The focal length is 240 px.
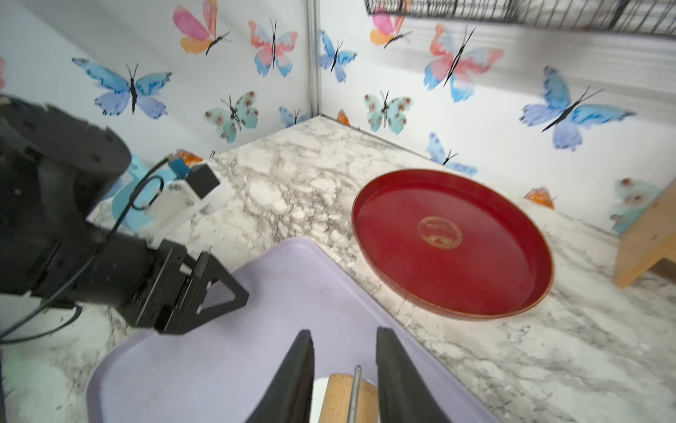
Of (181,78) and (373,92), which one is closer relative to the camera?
(181,78)

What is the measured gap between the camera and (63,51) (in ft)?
1.264

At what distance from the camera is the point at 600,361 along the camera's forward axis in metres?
0.266

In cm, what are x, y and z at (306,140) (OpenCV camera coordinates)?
(-9.1, -17.6, 64.0)

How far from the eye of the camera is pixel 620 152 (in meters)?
0.390

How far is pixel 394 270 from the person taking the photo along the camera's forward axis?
1.125ft

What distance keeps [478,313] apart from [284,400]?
312mm

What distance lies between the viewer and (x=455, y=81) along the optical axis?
0.512m

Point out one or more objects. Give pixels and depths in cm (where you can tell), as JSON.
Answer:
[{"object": "wooden roller", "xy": [339, 399]}, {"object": "round red tray", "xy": [475, 264], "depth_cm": 35.6}]

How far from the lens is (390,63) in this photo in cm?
58.9

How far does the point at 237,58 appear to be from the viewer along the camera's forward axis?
582mm

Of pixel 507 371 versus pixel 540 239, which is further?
pixel 540 239

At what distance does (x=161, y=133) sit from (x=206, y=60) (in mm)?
185

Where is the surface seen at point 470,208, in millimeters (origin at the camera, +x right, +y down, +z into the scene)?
(248, -2, 449)

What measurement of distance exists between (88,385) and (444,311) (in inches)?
14.59

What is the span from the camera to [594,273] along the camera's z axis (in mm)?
355

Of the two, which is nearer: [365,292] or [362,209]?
[365,292]

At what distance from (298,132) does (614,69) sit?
0.625m
